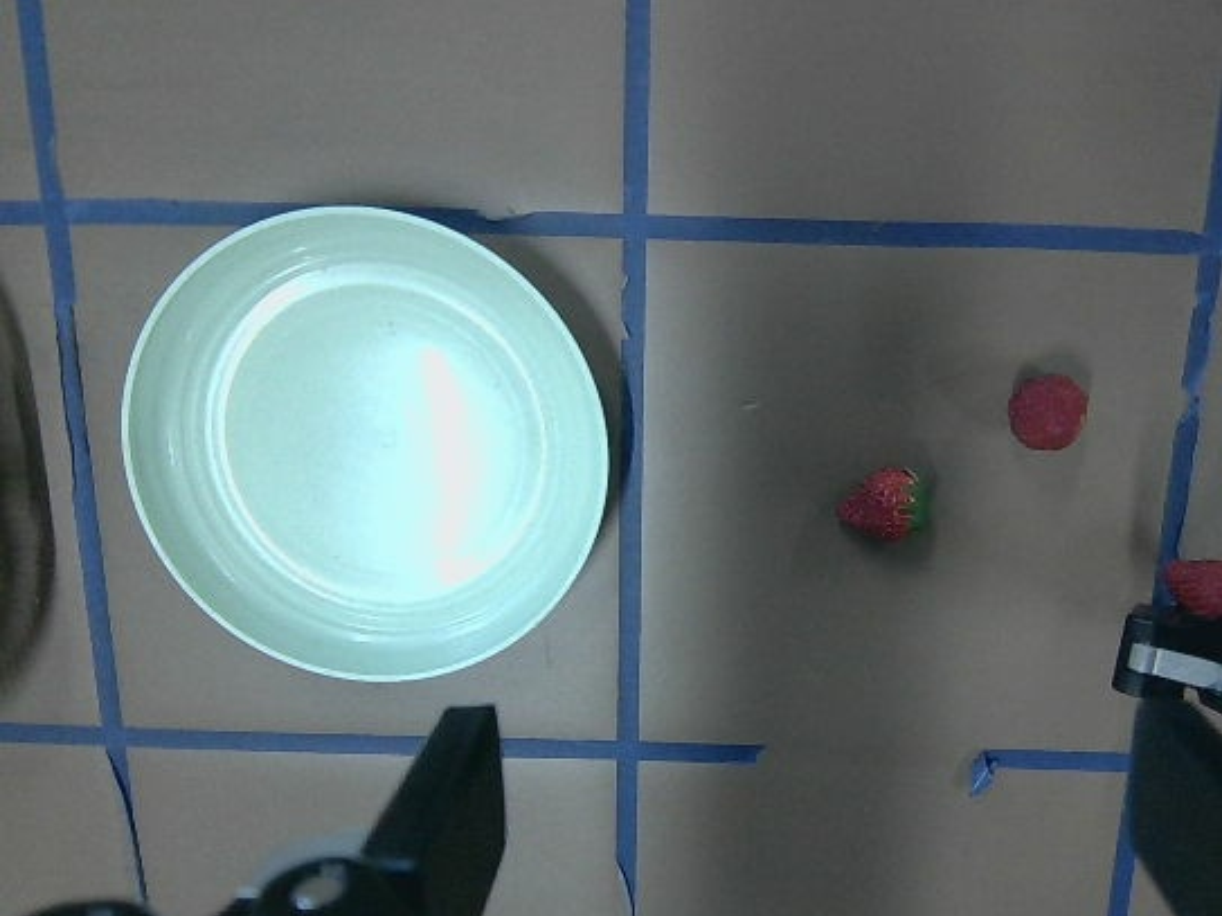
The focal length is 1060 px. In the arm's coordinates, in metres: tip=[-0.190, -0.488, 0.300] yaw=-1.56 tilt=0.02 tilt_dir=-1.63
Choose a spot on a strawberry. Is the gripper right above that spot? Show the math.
Strawberry: pixel (883, 507)
Where the gripper would land: (765, 426)
Error right in the picture ≈ 0.047 m
Error up in the picture ≈ -0.030 m
Picture right, in the arm's axes = (cos(yaw), sin(yaw)) = (cos(-1.56), sin(-1.56)) = (0.011, -1.000)
Picture up, in the arm's axes = (-sin(yaw), cos(yaw)) = (1.000, 0.011)
Move = error right × picture right + error up × picture up = 0.047 × (0.011, -1.000) + (-0.030) × (1.000, 0.011) = (-0.029, -0.047) m
Target = tip + move = (-0.190, -0.488) + (-0.029, -0.047) = (-0.219, -0.535) m
Length of the move = √((-0.029)² + (-0.047)²) = 0.055 m
Lined up (within 0.02 m)? 0.055 ≥ 0.02, so no
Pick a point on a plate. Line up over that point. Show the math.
Plate: pixel (367, 451)
Where the gripper would land: (765, 426)
Error right in the picture ≈ -0.167 m
Error up in the picture ≈ -0.007 m
Picture right, in the arm's axes = (cos(yaw), sin(yaw)) = (cos(-1.56), sin(-1.56)) = (0.011, -1.000)
Picture up, in the arm's axes = (-sin(yaw), cos(yaw)) = (1.000, 0.011)
Move = error right × picture right + error up × picture up = -0.167 × (0.011, -1.000) + (-0.007) × (1.000, 0.011) = (-0.009, 0.167) m
Target = tip + move = (-0.190, -0.488) + (-0.009, 0.167) = (-0.199, -0.321) m
Length of the move = √((-0.009)² + 0.167²) = 0.167 m
Already lined up (within 0.02 m)? 0.167 ≥ 0.02, so no
